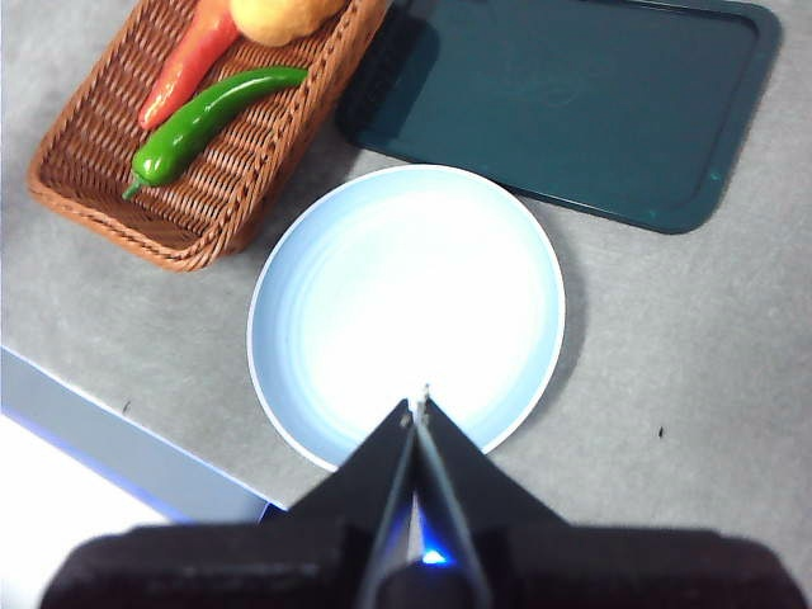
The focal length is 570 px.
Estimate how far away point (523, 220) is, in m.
0.349
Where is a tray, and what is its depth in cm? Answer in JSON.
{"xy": [571, 103], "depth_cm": 37.3}
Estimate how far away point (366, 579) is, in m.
0.071
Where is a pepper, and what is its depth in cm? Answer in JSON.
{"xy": [204, 117], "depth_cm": 42.4}
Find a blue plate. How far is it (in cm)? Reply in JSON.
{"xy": [406, 311], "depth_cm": 36.6}
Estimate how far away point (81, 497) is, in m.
0.388
